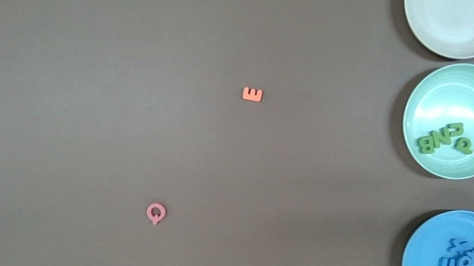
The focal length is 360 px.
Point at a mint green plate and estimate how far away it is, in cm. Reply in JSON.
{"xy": [465, 94], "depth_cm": 62.1}
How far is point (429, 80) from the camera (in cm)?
60.4
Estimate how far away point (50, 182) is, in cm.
63.1
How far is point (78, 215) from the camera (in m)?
0.637
